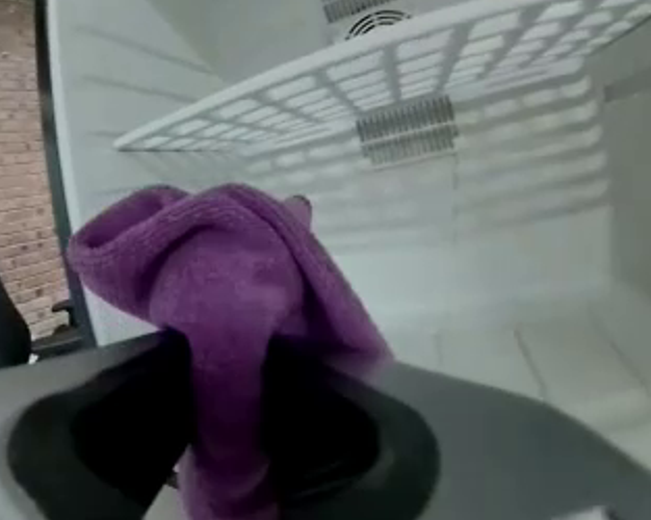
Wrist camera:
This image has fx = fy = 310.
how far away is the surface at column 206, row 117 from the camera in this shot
5.8 in
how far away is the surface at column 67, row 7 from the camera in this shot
4.4 in
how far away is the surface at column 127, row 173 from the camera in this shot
6.8 in
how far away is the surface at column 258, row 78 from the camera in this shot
4.6 in
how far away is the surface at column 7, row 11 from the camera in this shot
27.2 in
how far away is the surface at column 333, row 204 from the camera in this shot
11.9 in
